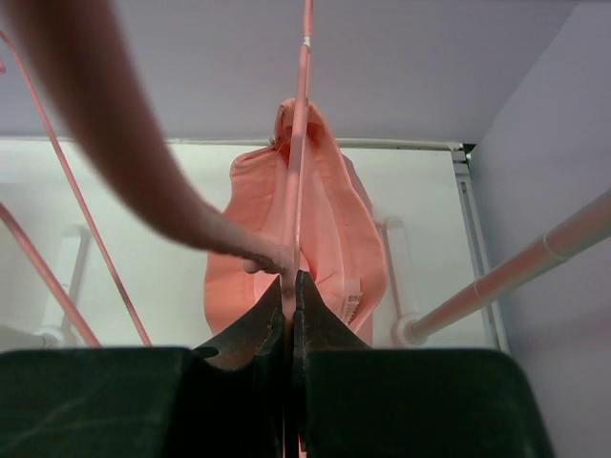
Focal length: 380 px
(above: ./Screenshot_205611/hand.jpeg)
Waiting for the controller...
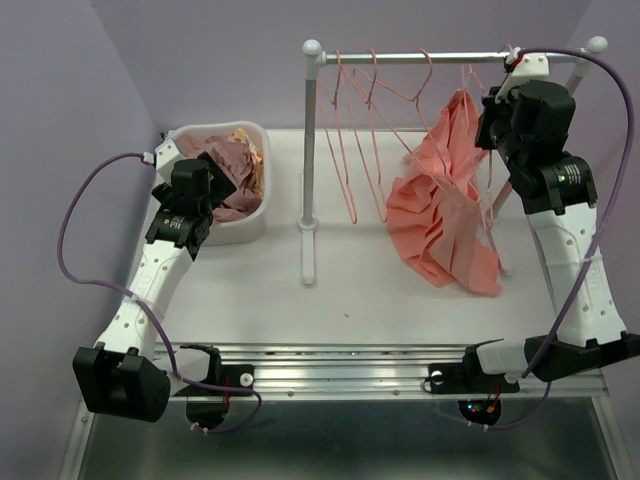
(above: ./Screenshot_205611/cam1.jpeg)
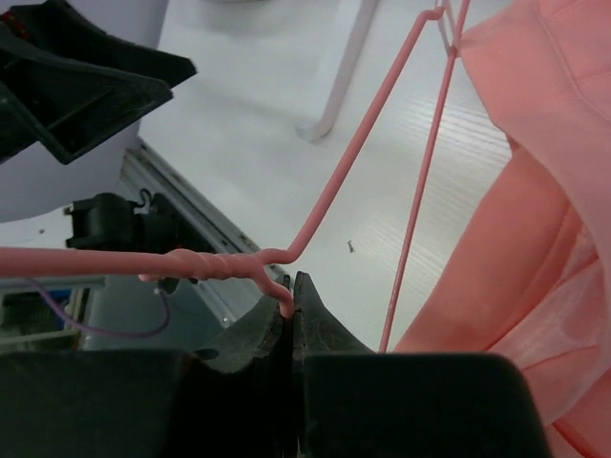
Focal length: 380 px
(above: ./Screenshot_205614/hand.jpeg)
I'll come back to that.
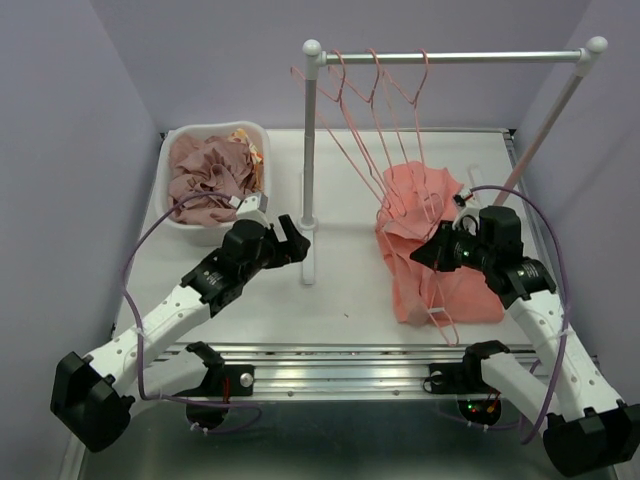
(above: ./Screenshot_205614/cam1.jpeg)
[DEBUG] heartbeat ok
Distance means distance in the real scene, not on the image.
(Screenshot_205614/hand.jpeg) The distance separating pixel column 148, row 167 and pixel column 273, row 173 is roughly 14.0 inches.
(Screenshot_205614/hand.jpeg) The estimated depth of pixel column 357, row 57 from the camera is 14.3 inches.
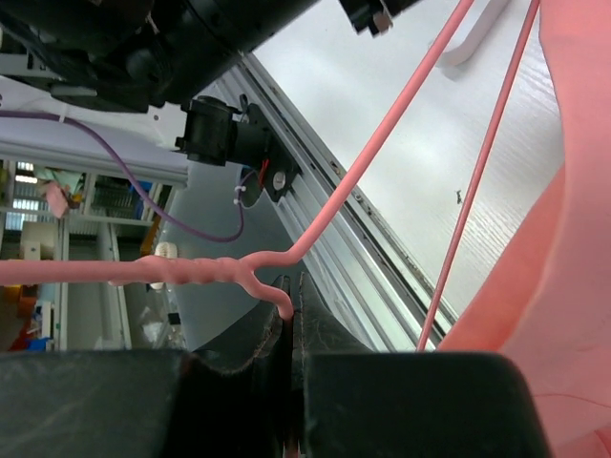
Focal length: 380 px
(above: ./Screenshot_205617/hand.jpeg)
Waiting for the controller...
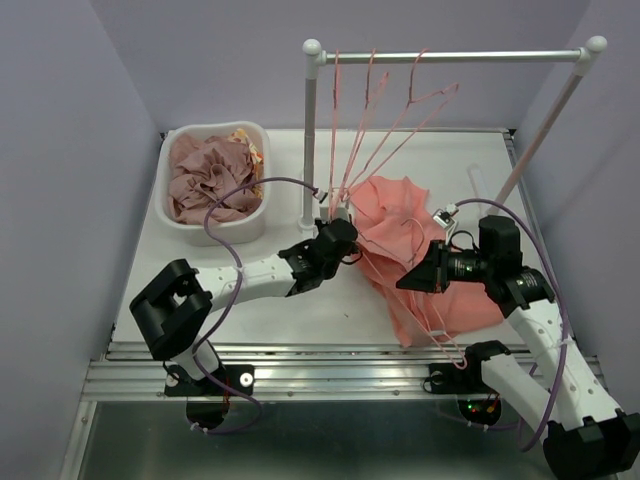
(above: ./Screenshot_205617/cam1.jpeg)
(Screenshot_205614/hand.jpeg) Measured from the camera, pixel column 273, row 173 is 17.7 inches away.
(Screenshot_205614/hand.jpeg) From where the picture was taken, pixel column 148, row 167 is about 27.3 inches away.
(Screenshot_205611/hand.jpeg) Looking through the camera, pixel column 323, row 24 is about 19.2 inches away.
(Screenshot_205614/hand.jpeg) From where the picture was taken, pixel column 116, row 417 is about 1.2 inches away.
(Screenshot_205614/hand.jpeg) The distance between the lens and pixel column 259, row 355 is 2.8 inches.
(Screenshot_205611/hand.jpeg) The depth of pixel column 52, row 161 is 25.8 inches.
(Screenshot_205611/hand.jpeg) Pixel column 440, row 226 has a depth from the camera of 25.1 inches.
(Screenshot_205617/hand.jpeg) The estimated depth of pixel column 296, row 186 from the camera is 20.5 inches.
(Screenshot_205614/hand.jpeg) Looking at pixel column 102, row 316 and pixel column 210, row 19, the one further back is pixel column 102, row 316.
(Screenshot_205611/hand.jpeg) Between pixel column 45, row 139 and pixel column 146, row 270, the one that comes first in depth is pixel column 146, row 270.
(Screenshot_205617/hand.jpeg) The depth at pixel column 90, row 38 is 6.1 inches.
